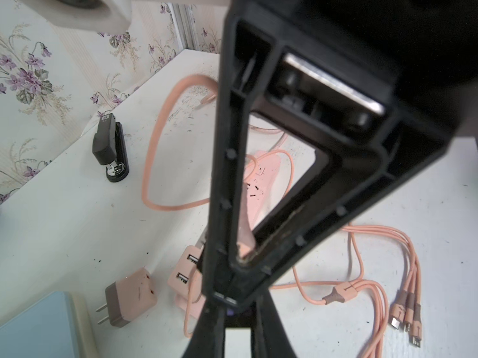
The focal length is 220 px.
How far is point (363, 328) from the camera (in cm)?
23.0
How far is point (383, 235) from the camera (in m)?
0.286
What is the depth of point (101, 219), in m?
0.334
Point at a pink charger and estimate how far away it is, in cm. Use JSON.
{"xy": [130, 297], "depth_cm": 24.1}
